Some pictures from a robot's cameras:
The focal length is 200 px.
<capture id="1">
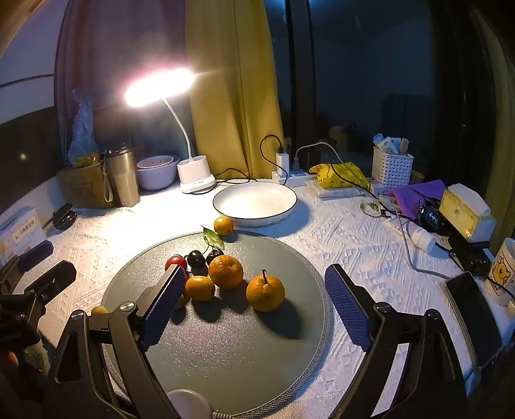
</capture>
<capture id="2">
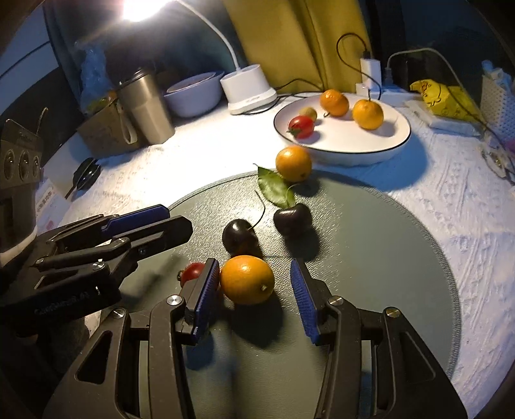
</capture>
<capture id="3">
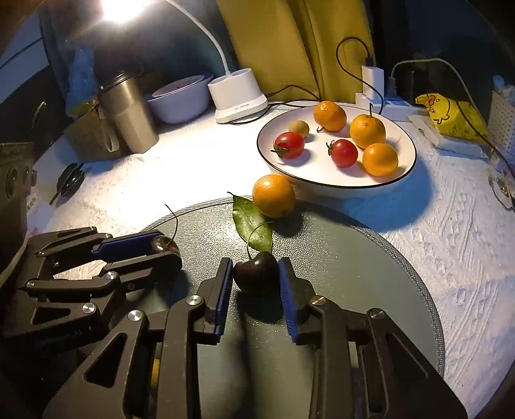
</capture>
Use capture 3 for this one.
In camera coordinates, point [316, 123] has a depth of 24.3 centimeters.
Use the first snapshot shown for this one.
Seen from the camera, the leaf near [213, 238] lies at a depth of 34.2 centimeters.
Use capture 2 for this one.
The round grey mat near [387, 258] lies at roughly 11.8 centimeters from the camera.
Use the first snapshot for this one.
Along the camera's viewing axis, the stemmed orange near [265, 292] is 19.7 centimeters out.
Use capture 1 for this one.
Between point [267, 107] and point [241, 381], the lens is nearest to point [241, 381].
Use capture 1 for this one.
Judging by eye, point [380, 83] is 47.2 centimeters from the camera.
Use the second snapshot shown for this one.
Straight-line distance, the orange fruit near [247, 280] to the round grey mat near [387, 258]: 10.0 centimeters.
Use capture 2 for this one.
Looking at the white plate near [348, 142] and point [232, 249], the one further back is the white plate near [348, 142].
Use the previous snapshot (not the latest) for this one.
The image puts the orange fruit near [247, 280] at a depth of 10.2 centimeters.
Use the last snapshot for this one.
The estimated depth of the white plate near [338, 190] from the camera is 13.9 centimeters.
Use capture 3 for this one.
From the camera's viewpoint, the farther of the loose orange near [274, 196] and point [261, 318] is the loose orange near [274, 196].
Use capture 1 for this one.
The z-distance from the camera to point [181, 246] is 32.4 centimeters.
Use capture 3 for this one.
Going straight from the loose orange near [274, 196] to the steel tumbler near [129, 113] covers 30.7 centimeters.
